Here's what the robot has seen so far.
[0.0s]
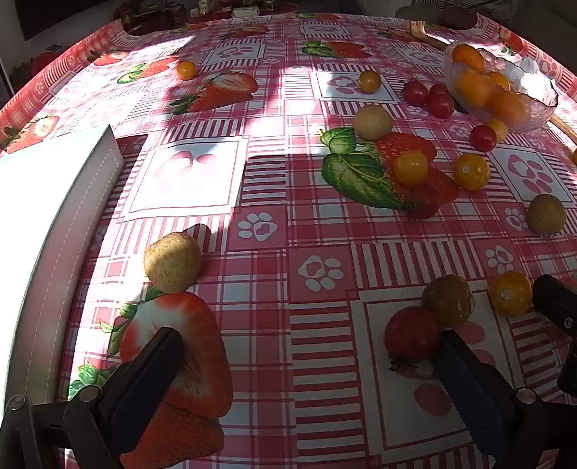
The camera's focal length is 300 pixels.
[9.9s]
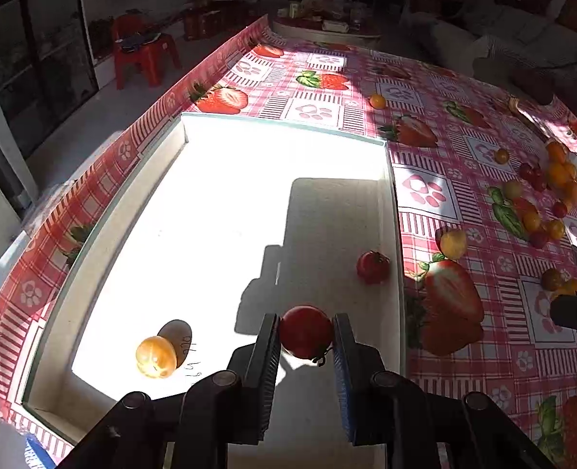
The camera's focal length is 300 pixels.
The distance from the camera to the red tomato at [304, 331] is 109 millimeters.
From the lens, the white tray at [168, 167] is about 270 millimeters away.
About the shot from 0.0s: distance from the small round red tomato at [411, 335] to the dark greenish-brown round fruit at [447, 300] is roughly 20 millimeters
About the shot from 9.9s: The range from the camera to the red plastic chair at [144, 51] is 1508 millimeters.
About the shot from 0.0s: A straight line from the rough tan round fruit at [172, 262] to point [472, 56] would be 302 millimeters long.
